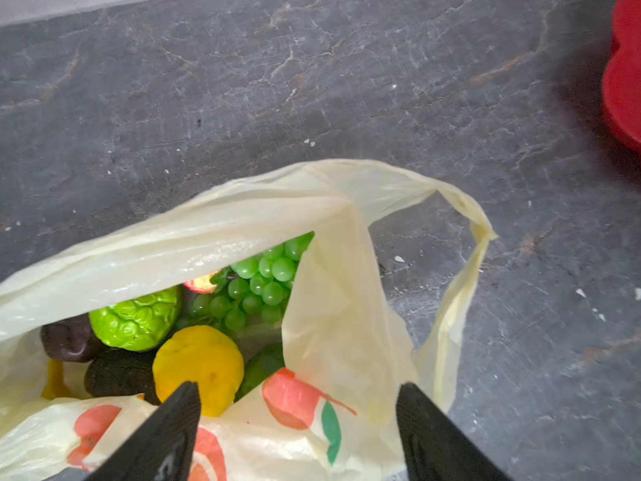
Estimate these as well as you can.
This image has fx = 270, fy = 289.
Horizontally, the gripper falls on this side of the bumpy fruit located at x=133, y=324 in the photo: right
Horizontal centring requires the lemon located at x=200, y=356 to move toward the right.
